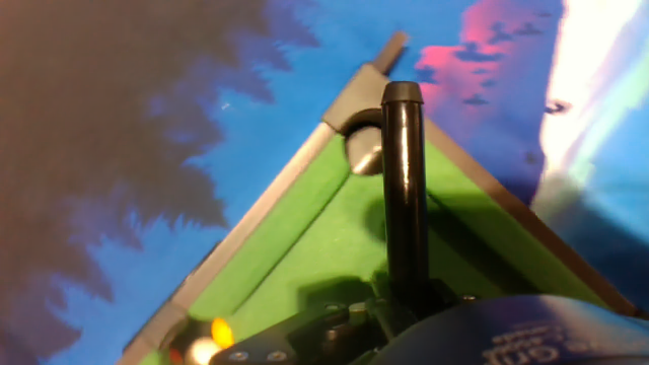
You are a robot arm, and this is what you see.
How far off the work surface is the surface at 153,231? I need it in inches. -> 0.0 in
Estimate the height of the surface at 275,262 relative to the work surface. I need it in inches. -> 2.3 in
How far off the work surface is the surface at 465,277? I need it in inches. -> 2.3 in
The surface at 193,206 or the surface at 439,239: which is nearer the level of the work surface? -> the surface at 193,206
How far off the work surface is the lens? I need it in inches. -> 12.0 in
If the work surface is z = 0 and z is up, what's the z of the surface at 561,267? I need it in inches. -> 2.9 in
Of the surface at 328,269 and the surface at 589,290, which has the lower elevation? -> the surface at 328,269
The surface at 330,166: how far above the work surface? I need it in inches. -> 2.7 in
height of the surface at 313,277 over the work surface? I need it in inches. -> 2.0 in
